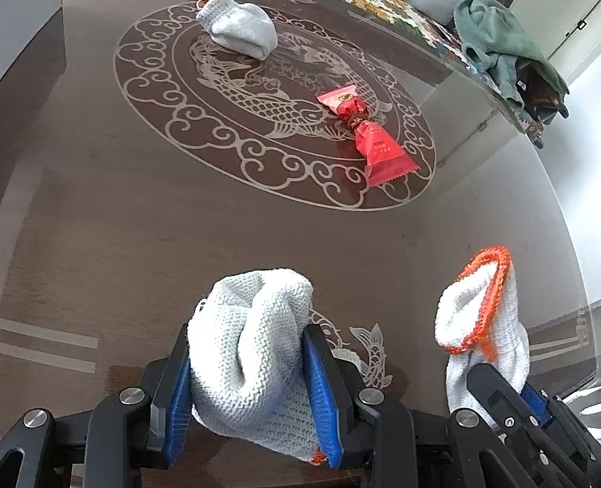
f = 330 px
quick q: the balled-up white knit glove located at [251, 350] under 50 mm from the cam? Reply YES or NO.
NO.
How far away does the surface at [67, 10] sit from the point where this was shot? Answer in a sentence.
The camera is separated from the surface at [67, 10] by 237 mm.
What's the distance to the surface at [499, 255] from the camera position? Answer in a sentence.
Looking through the camera, the surface at [499, 255] is about 139 mm away.
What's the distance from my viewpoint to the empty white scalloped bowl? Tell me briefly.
This photo doesn't show any empty white scalloped bowl.
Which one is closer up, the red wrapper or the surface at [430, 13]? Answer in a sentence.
Comparing how far the red wrapper and the surface at [430, 13] are from the camera, the nearer is the red wrapper.
